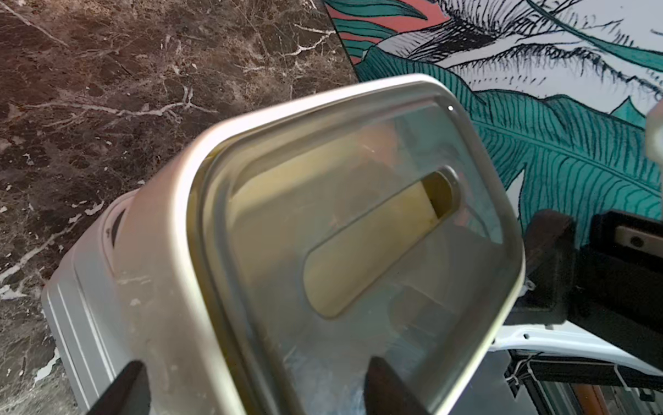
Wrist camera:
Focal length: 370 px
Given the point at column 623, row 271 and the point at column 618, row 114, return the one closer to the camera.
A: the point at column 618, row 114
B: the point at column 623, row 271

B

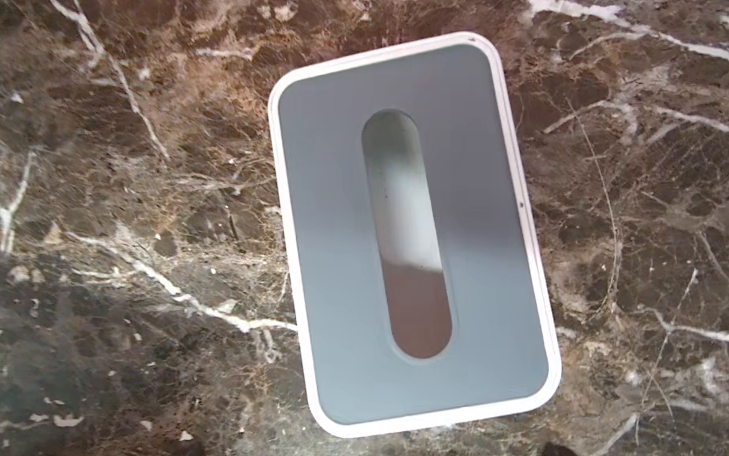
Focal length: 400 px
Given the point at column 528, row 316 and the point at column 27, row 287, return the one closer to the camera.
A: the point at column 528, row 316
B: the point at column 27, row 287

A

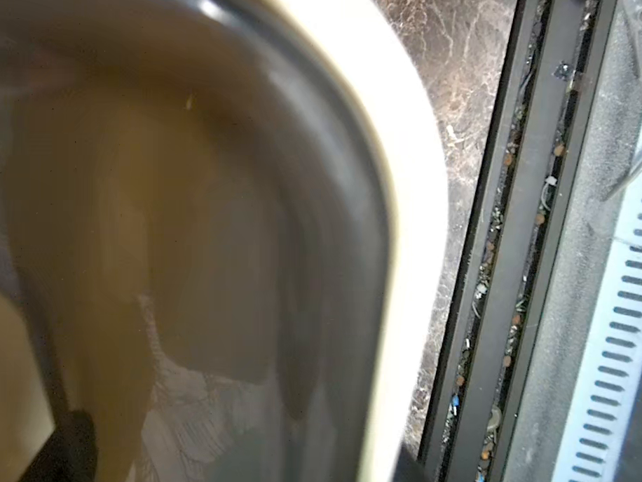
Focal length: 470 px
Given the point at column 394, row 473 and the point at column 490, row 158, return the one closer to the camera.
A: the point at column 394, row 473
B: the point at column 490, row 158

A

